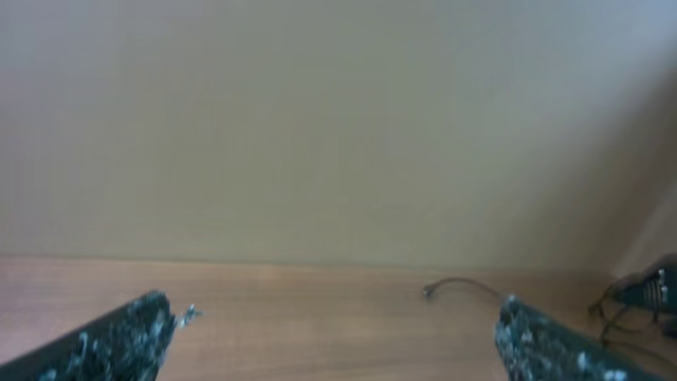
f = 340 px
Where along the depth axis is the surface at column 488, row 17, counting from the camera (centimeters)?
55.0 centimeters
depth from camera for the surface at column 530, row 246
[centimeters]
79.6 centimeters
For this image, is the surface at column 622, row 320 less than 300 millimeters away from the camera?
no
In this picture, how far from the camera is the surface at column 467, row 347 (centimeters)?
55.7 centimeters
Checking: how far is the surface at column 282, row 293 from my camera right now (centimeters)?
58.1 centimeters
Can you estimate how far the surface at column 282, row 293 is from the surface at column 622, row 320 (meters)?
0.736 meters
